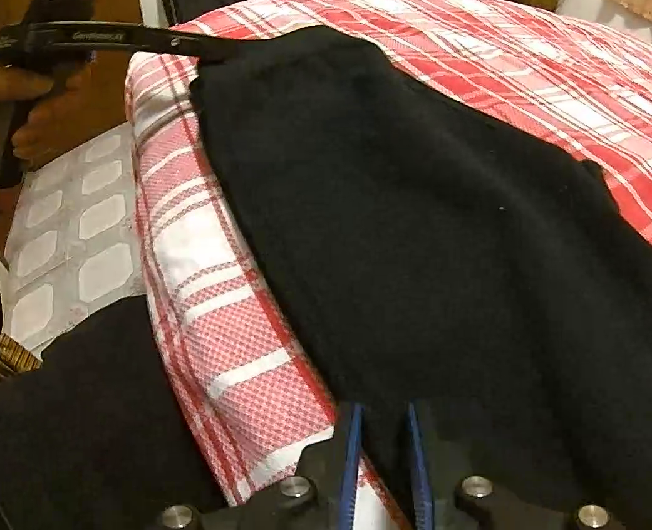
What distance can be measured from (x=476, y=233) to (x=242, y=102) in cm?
16.0

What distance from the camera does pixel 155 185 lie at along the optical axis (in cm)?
20.6

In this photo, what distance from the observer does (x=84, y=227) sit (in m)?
1.198

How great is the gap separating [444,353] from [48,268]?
4.590ft

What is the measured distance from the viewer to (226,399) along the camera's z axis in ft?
0.407

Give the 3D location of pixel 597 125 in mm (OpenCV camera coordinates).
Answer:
(208, -119, 235)

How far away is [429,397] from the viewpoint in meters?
0.107

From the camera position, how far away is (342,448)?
85mm

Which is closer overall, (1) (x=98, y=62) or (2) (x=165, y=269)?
(2) (x=165, y=269)

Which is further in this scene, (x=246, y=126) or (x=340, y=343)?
(x=246, y=126)

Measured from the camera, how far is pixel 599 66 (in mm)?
373

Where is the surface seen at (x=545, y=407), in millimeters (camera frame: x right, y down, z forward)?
(67, 43, 98)

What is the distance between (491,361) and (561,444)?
0.036 metres

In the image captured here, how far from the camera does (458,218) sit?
15.2cm

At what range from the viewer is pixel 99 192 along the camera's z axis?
1327 millimetres

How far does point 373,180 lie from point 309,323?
0.252ft

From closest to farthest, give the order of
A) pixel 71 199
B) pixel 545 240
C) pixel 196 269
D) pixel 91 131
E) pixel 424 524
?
pixel 424 524
pixel 545 240
pixel 196 269
pixel 71 199
pixel 91 131
